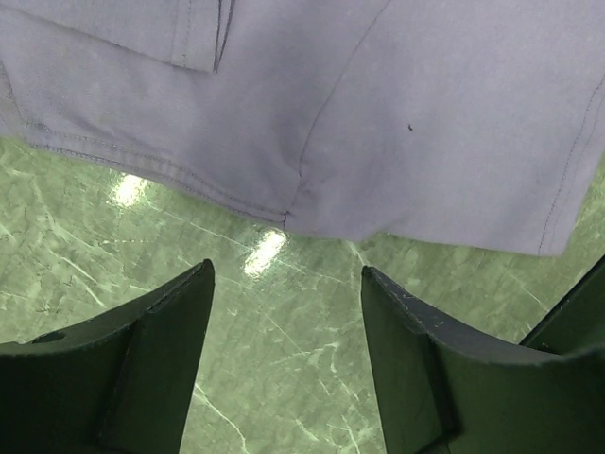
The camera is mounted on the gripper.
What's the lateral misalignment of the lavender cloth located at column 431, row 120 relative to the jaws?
Maybe 2.9 inches right.
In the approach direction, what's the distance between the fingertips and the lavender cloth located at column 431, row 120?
Approx. 3.6 inches.
